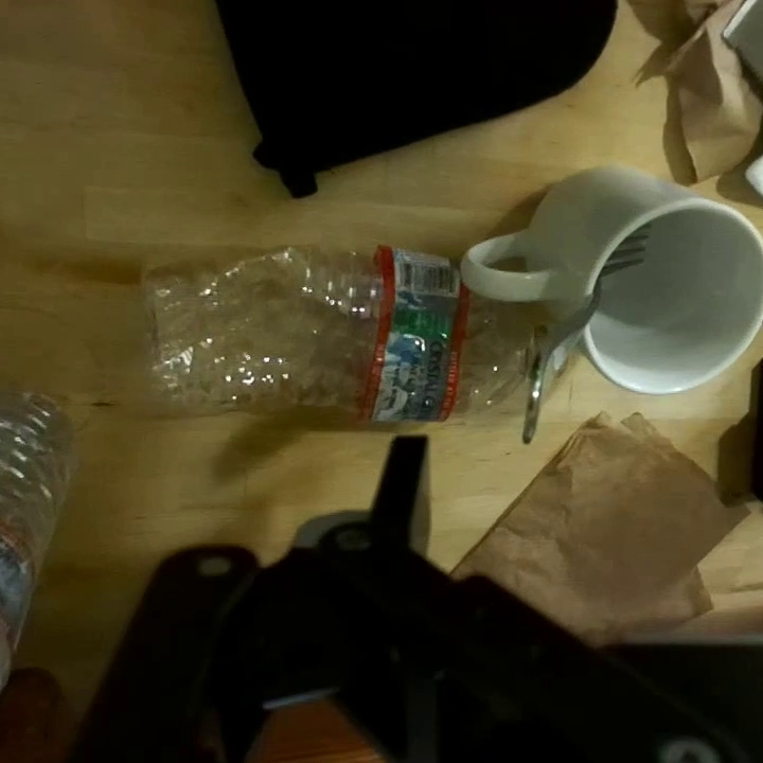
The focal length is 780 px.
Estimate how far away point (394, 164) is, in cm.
34.6
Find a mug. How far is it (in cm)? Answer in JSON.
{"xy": [674, 326], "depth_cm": 35.3}
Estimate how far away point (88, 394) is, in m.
0.355
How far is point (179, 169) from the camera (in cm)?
32.3
